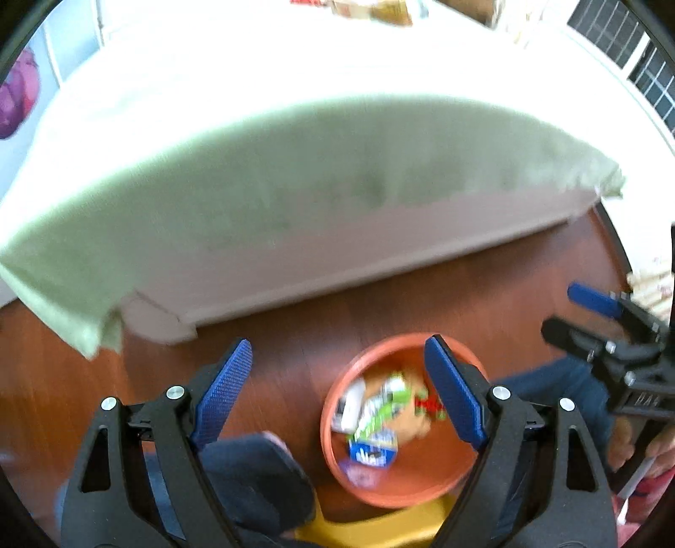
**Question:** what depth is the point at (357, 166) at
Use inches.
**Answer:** The camera is 7.7 in from the point at (357, 166).

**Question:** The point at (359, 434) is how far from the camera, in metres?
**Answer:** I'd estimate 0.357 m.

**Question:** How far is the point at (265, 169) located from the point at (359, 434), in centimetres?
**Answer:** They're about 38.9 cm apart.

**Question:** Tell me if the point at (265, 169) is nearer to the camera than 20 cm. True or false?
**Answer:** true

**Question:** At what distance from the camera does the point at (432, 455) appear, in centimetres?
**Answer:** Depth: 33.4 cm.

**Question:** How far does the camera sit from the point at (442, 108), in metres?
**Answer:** It's roughly 0.157 m from the lens.

